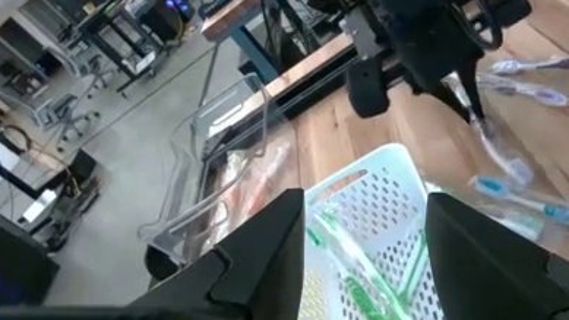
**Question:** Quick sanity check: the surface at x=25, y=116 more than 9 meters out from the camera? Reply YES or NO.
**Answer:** NO

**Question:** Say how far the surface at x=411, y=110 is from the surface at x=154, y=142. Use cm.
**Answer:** 379 centimeters

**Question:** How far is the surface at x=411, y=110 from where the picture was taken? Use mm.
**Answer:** 562 millimeters

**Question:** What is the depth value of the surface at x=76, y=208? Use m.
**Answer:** 4.09 meters

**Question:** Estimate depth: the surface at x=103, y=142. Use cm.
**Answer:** 518 centimeters

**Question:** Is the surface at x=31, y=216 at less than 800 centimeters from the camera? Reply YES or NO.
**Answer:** YES

